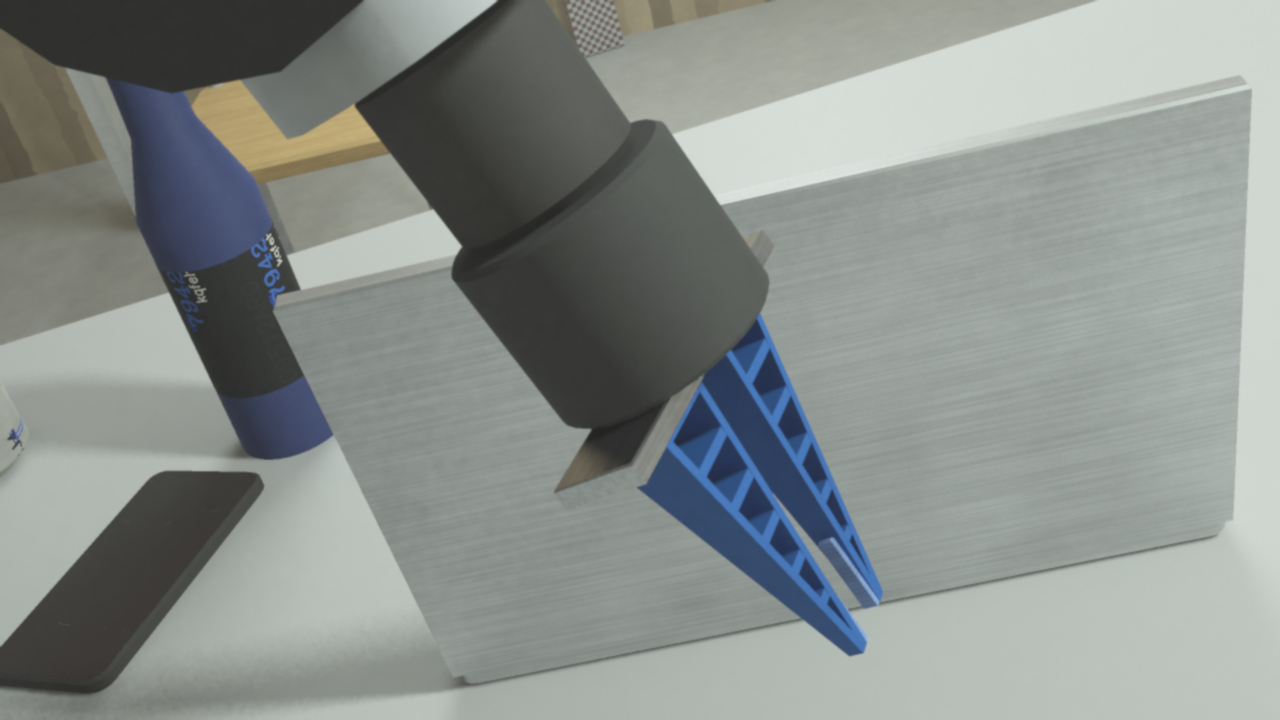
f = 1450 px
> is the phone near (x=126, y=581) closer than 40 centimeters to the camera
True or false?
False.
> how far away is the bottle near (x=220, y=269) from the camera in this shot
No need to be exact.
70 centimeters.
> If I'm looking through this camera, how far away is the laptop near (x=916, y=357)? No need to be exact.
49 centimeters.
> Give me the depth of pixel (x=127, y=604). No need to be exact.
67 centimeters.
